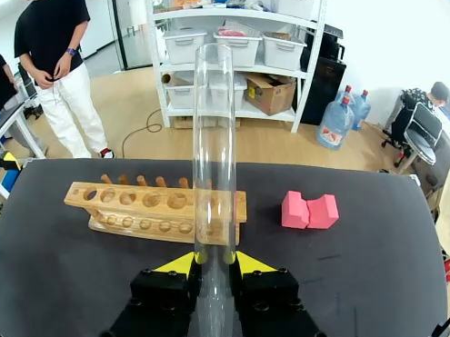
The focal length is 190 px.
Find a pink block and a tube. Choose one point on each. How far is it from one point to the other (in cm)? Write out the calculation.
Pink block: at (294, 206), depth ≈ 26.0 cm
Tube: at (213, 159), depth ≈ 9.3 cm
Difference across the image ≈ 11.7 cm
Depth difference = 26.0 - 9.3 = 16.7 cm
Total distance = sqrt(difference across the image^2 + depth difference^2) = sqrt(11.7^2 + 16.7^2) = 20.4 cm
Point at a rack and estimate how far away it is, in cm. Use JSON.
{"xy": [304, 77], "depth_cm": 117.1}
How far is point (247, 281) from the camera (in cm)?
7.5
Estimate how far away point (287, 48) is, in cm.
98.3
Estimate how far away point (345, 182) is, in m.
0.34
